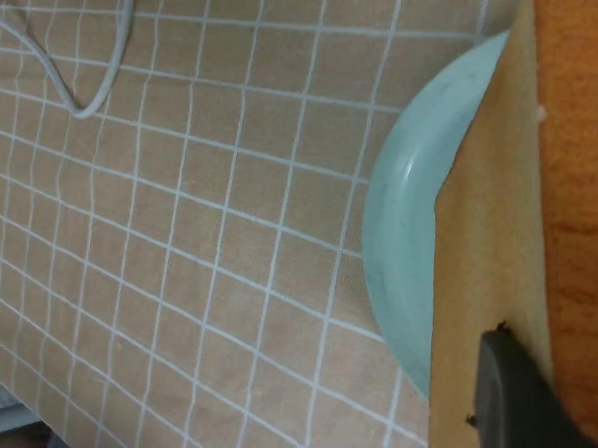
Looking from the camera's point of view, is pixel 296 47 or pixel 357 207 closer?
pixel 357 207

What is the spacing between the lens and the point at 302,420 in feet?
1.08

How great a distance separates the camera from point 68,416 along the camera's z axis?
19.35 inches

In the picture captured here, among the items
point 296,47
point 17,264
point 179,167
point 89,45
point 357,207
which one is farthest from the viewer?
point 17,264

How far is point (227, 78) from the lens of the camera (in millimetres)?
386

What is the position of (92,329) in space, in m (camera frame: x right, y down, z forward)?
(-0.169, 0.087, 0.471)

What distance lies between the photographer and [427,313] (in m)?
0.28

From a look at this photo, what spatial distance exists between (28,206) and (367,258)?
38.3 centimetres

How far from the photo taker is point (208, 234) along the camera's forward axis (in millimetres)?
388

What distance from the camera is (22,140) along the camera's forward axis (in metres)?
0.55

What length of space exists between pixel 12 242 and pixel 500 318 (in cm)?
54.3

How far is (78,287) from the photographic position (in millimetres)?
485

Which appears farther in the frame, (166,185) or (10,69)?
(10,69)

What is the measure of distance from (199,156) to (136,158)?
0.07m

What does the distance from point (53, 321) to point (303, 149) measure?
0.30 metres

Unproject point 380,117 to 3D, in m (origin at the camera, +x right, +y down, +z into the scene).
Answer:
(0.045, -0.058, 0.310)

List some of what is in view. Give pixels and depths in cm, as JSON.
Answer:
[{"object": "pale blue-green plate", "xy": [405, 236], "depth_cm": 28.9}]

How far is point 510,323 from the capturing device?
11.0 centimetres
